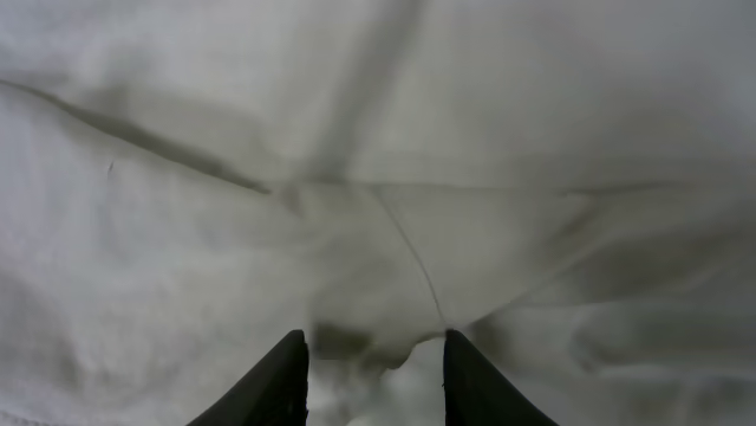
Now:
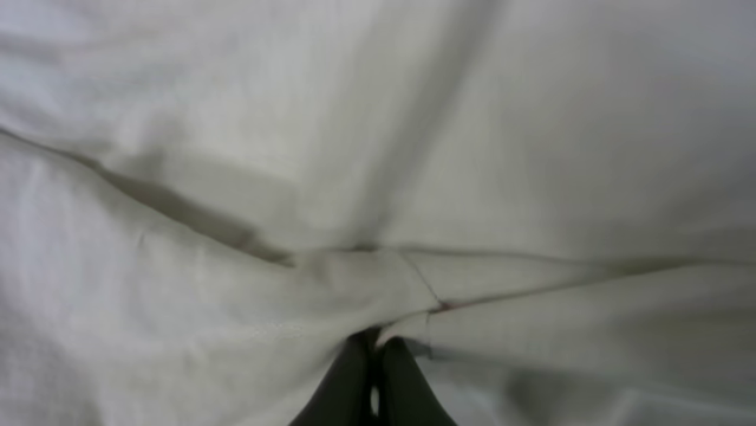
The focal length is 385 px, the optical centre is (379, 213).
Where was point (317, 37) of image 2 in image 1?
out of view
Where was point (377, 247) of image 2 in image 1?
[348, 175]
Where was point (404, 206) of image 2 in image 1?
[373, 133]
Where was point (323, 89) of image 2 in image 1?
[290, 18]
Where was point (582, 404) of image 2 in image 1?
[543, 315]
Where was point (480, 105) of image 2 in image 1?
[443, 33]
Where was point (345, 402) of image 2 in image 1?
on the gripper
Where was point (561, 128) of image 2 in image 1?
[519, 54]
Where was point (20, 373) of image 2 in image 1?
out of view
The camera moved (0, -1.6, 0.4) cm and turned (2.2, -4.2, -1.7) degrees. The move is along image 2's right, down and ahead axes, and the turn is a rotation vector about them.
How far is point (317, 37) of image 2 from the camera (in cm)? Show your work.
In image 1: out of view, so can't triangulate
Depth ≈ 10.2 cm
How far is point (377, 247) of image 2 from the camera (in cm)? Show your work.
In image 1: (348, 175)
Lens distortion: small
With the camera's turn undone = (348, 175) rotated by (-2.2, 4.2, 1.7) degrees = (377, 189)
Shift in y = 189 − 247 = -58 px
Pixels from centre = 189 − 213 = -24 px
Depth = (focal length × move down − pixels from centre × move ahead) / shift = (385 × (-1.6) − (-24) × 0.4) / (-58) = (-616 − (-9.6)) / (-58) = -606.4 / (-58) = 10.5 cm
